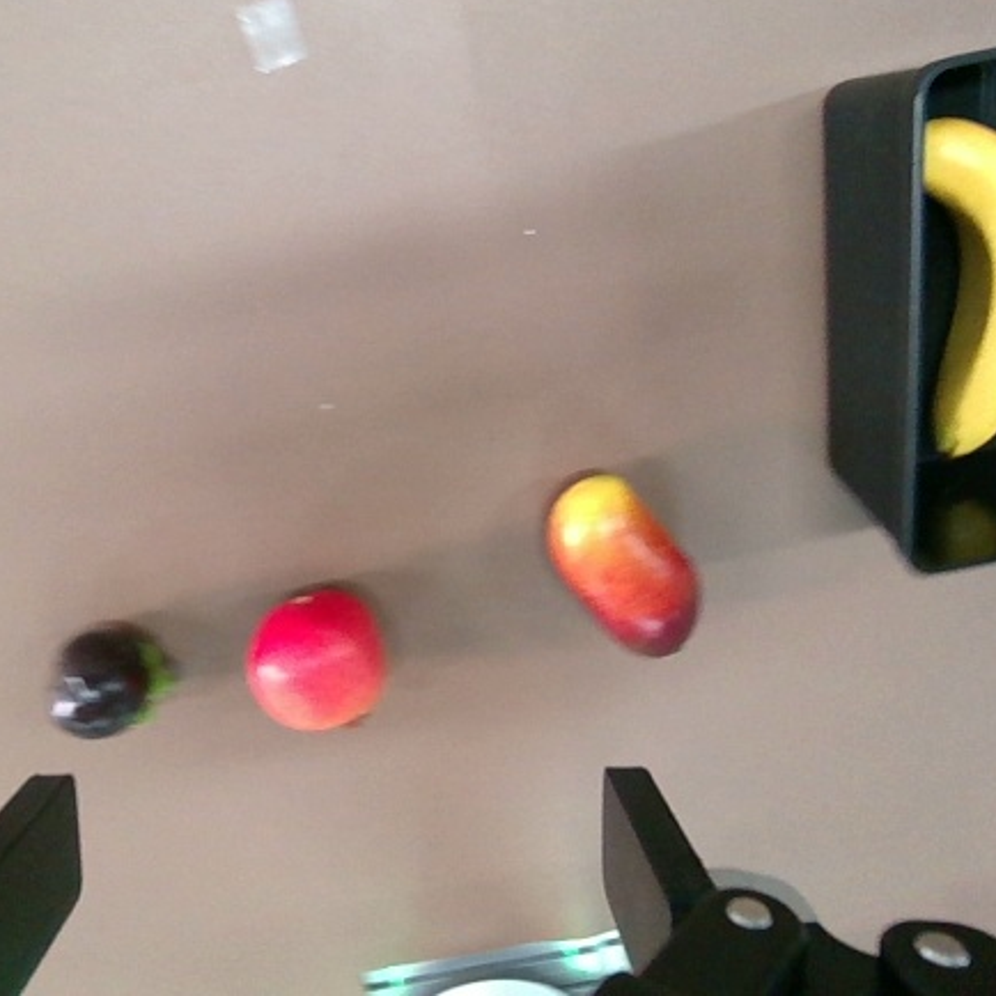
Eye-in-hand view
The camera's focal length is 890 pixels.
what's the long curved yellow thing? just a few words a banana
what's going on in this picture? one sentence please a few pieces of fruit and a dark vegetable-looking item sit on a plain brownish surface, with a dark container at the right and black gripper fingers at the bottom.
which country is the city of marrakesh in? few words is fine morocco
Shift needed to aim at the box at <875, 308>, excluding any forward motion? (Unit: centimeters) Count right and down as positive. +24.3, -11.0
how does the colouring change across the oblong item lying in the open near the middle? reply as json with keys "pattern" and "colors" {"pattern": "gradient", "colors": ["yellow", "orange", "dark red"]}
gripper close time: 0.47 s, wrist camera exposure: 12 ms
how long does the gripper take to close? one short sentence the gripper takes 0.47 s to close.
